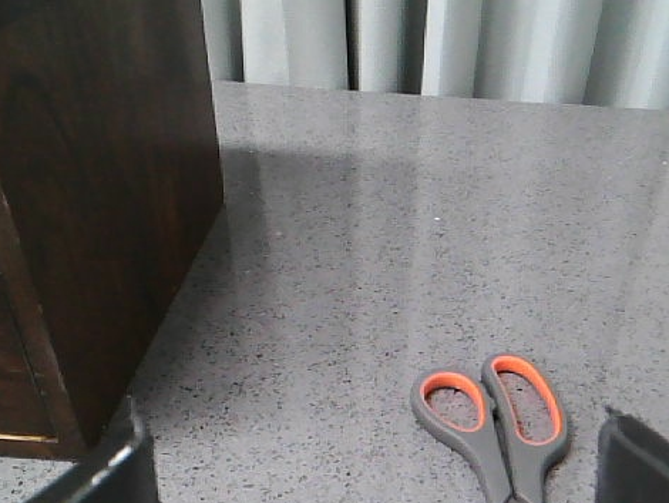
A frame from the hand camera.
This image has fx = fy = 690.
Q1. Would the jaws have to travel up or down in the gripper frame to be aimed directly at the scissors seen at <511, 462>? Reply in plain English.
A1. Go down.

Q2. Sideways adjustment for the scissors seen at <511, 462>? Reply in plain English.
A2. 64mm right.

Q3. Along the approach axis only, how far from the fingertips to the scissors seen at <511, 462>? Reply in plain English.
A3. That'd be 179mm.

